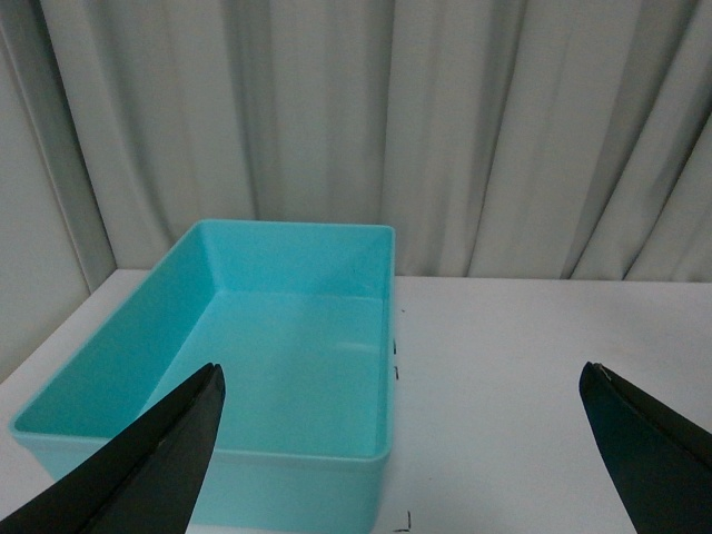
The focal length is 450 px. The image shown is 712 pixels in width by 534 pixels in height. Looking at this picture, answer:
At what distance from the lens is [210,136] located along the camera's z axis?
1.667 ft

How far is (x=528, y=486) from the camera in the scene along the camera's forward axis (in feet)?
1.16

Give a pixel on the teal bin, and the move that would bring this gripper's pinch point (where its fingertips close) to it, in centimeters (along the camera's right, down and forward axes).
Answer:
(284,384), offset (-8.0, 8.9, 33.9)

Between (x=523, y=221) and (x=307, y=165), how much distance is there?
0.919 feet

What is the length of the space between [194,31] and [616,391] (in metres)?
0.50

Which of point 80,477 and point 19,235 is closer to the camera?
point 80,477

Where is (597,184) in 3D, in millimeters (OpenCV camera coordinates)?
(297, -110, 541)

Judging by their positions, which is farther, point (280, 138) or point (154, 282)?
point (280, 138)

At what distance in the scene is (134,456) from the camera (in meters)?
0.07

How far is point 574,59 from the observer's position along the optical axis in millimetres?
447

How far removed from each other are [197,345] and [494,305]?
0.37 m

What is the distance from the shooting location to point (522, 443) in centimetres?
38.8

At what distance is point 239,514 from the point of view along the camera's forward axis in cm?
30.4

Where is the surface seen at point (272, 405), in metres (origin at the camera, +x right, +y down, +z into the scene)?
(-0.078, 0.124, 0.416)

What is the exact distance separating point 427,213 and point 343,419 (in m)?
0.29

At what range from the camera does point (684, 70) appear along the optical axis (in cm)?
45.3

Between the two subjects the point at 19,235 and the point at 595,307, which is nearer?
the point at 19,235

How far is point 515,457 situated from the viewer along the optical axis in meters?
0.38
